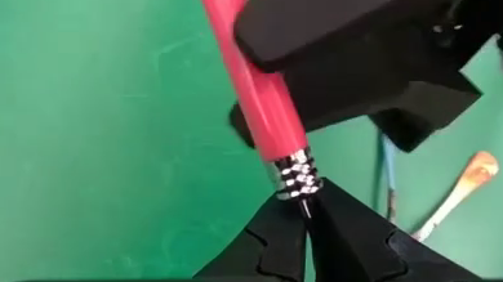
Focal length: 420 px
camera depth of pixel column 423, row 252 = 6.6 centimetres
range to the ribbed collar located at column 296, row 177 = 8.4 centimetres
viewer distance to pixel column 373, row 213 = 8.2 centimetres
